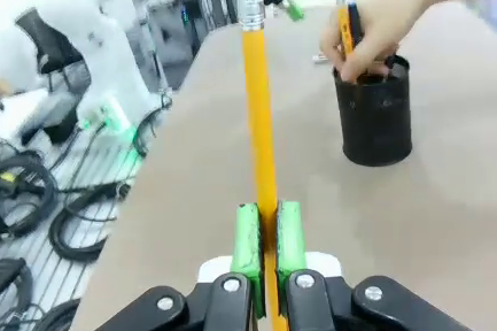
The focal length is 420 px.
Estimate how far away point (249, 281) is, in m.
0.10
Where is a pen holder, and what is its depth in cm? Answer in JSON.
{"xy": [372, 105], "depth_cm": 40.0}
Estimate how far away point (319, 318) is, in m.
0.09
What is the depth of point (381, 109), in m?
0.40
